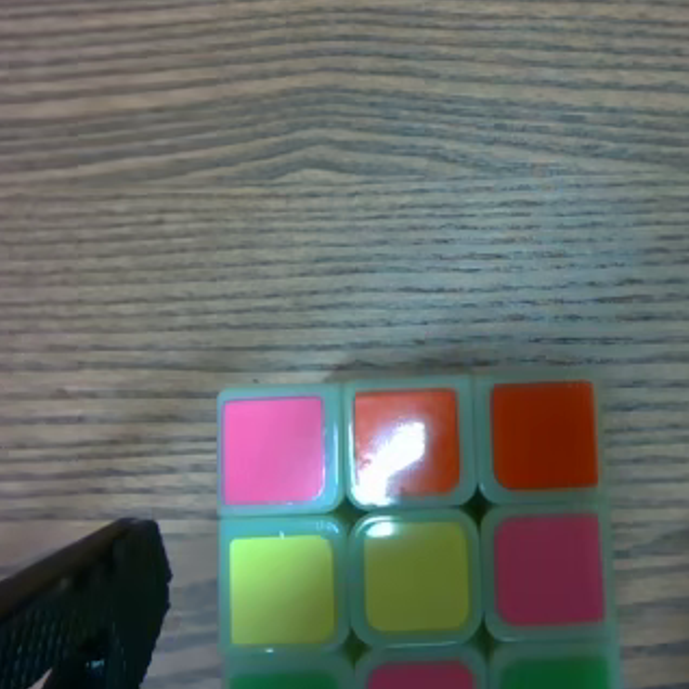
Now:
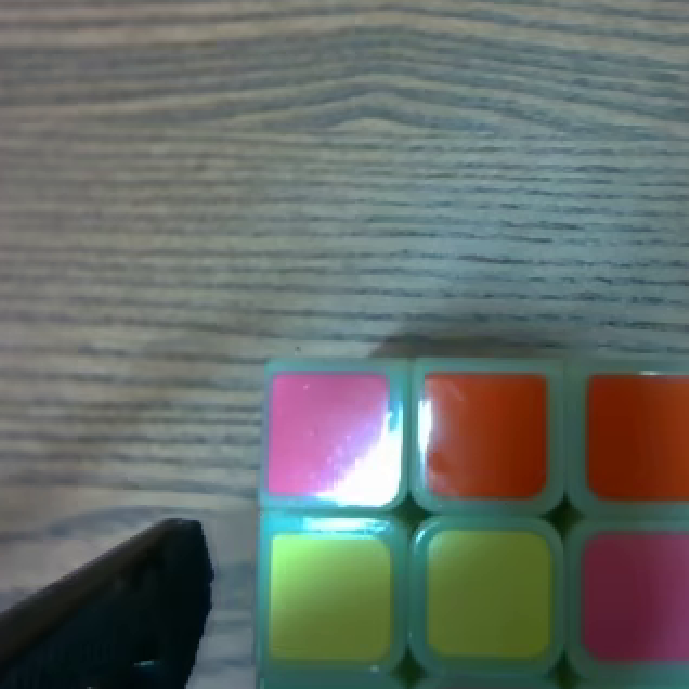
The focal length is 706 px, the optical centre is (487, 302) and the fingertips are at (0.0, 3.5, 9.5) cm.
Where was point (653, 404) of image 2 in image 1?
[545, 407]
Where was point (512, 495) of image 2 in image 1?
[432, 492]
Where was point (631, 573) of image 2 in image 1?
[536, 551]
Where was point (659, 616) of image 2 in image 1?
[560, 586]
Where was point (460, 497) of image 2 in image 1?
[388, 496]
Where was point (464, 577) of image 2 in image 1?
[395, 564]
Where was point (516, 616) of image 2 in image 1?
[440, 594]
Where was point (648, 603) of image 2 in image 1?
[551, 575]
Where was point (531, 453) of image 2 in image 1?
[447, 455]
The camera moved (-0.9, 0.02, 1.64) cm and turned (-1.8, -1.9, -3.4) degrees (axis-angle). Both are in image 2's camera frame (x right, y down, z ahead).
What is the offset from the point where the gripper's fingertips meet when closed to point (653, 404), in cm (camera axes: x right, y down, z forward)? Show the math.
Same point in image 1: (545, 407)
Lens distortion: small
Corrected for the turn = (545, 407) rotated by (1.8, 1.9, 3.4) degrees = (563, 389)
Parallax in x = 563 − 653 = -90 px
Pixels from centre = 563 − 487 = 76 px
Depth = (focal length × move right − pixels from centre × move ahead) ÷ parallax = (706 × (-0.9) − 76 × 1.64) ÷ (-90) = (-635.4 − 124.64) ÷ (-90) = -760.04 ÷ (-90) = 8.4 cm
Right of the camera = (x − centre x) × depth ÷ focal length = (653 − 487) × 8.4 ÷ 706 = 2.0 cm
Down from the camera = (y − centre y) × depth ÷ focal length = (404 − 302) × 8.4 ÷ 706 = 1.2 cm
Offset = (right, down, depth) − fingertips = (2.0, 1.2, 8.4) − (0.0, 3.5, 9.5) = (2.0, -2.3, -1.1) cm
Between the fingers? no
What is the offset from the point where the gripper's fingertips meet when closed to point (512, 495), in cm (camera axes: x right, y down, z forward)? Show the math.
Same point in image 1: (432, 492)
Lens distortion: small
Corrected for the turn = (432, 492) rotated by (1.8, 1.9, 3.4) degrees = (445, 465)
Parallax in x = 445 − 512 = -67 px
Pixels from centre = 445 − 487 = -42 px
Depth = (focal length × move right − pixels from centre × move ahead) ÷ parallax = (706 × (-0.9) − (-42) × 1.64) ÷ (-67) = (-635.4 − (-68.88)) ÷ (-67) = -566.52 ÷ (-67) = 8.5 cm
Right of the camera = (x − centre x) × depth ÷ focal length = (512 − 487) × 8.5 ÷ 706 = 0.3 cm
Down from the camera = (y − centre y) × depth ÷ focal length = (495 − 302) × 8.5 ÷ 706 = 2.3 cm
Offset = (right, down, depth) − fingertips = (0.3, 2.3, 8.5) − (0.0, 3.5, 9.5) = (0.3, -1.2, -1.0) cm
Between the fingers? maybe
